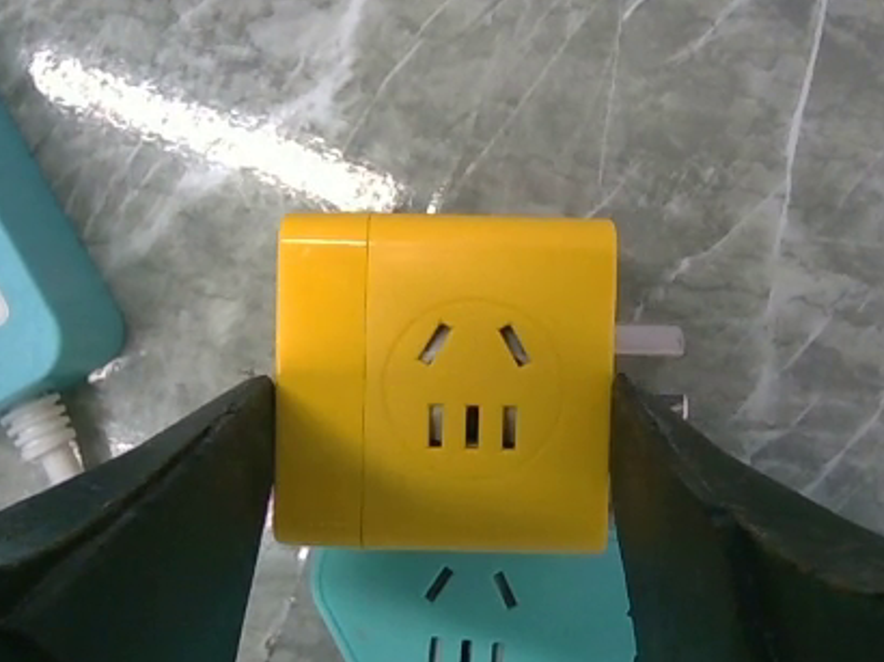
<question>Tell the distance of the fingers tips to the teal power strip.</question>
<answer>6.2 centimetres</answer>
<question>What is the separation between the fingertips and the yellow cube plug adapter?</question>
<answer>0.6 centimetres</answer>
